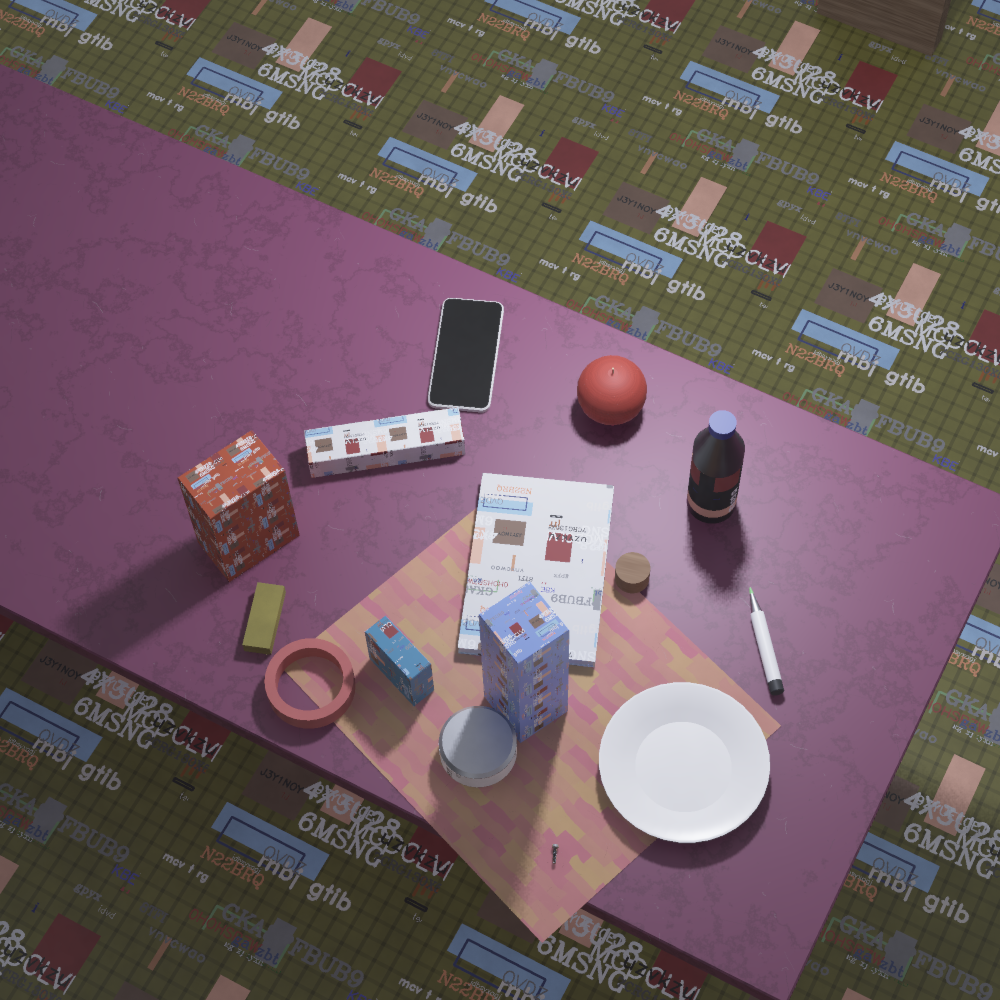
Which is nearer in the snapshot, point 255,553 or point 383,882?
point 255,553

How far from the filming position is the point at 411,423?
245.1 centimetres

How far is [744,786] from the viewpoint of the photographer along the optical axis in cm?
225.1

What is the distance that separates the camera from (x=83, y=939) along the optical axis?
2897 mm

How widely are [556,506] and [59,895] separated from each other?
1.02 metres

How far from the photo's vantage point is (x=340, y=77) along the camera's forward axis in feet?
11.89

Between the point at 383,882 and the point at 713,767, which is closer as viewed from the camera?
the point at 713,767

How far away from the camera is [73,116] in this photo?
2.73 meters

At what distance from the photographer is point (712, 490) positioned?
2.35 metres

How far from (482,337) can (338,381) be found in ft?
0.60

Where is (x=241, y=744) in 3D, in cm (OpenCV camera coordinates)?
(-37.7, 35.7, 303.2)

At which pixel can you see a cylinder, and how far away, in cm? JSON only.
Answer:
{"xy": [632, 572], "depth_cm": 236.2}

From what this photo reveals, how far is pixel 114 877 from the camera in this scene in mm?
2939

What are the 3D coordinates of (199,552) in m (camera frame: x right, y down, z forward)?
(-0.349, 0.061, 2.415)

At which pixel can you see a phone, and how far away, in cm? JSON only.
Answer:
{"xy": [466, 355], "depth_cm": 252.7}

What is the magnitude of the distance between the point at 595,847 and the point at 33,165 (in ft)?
3.82

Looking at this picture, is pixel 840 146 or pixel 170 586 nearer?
pixel 170 586

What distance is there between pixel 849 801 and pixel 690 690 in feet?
0.69

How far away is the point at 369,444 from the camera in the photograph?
243.8 cm
